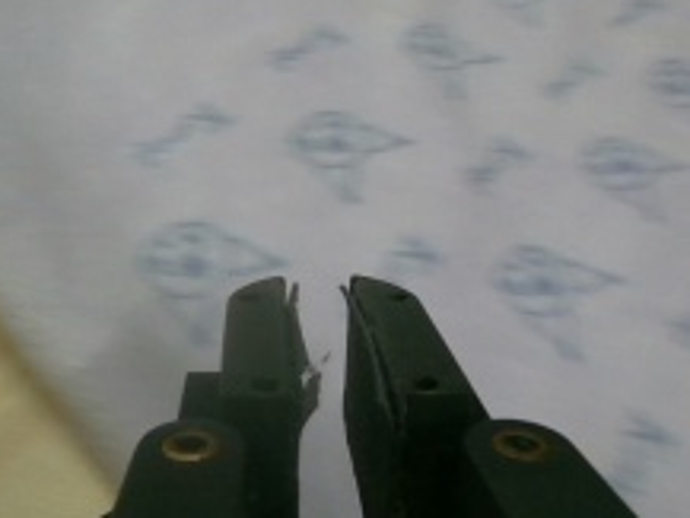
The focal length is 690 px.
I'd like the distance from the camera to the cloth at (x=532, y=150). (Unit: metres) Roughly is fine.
0.20
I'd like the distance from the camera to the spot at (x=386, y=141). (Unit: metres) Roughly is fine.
0.18
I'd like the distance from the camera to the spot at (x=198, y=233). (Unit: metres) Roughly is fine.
0.15
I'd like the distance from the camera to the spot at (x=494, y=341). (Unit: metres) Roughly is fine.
0.15
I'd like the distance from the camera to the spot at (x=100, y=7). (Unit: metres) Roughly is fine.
0.18
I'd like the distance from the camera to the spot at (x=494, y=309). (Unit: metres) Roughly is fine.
0.16
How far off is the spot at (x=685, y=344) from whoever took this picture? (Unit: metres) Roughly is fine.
0.17
